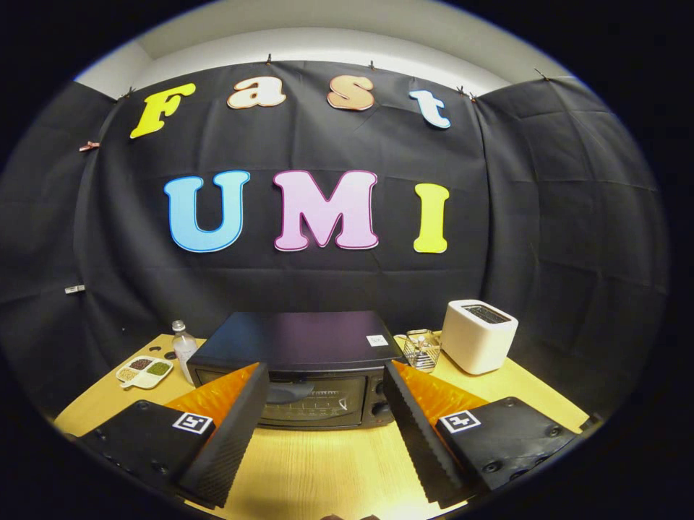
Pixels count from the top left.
From the look of it, the bottle located at (183, 348) is 37.5 centimetres from the camera.
Looking through the camera, the spot at (387, 282) is about 84.5 centimetres away.
The camera sees the white toaster located at (477, 335) at a depth of 46.7 centimetres.
The small snack tray located at (145, 372) is at a depth of 36.9 centimetres.
The distance from the white toaster located at (477, 335) to the toaster oven located at (299, 367) is 41.8 centimetres.
From the look of it, the toaster oven located at (299, 367) is 27.2 centimetres from the camera.
